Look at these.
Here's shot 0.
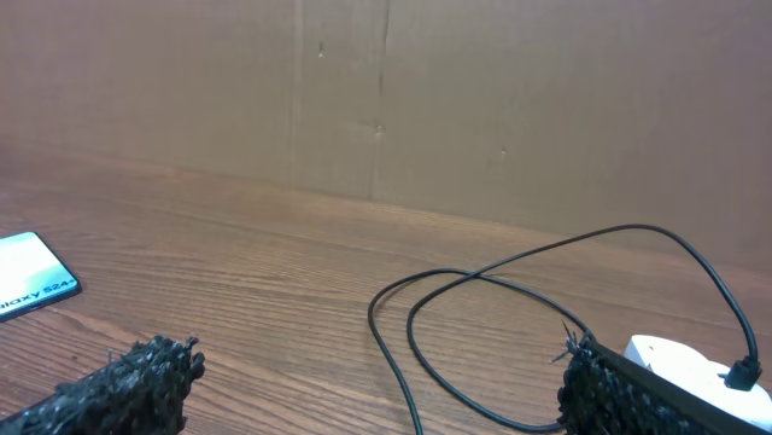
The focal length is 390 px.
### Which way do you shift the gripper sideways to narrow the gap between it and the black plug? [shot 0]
Right

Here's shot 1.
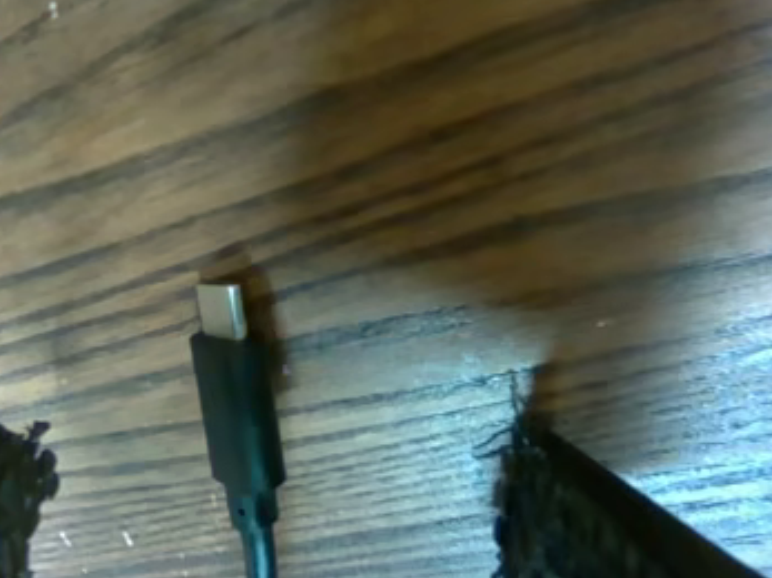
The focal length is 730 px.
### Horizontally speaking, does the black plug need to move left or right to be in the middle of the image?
Right

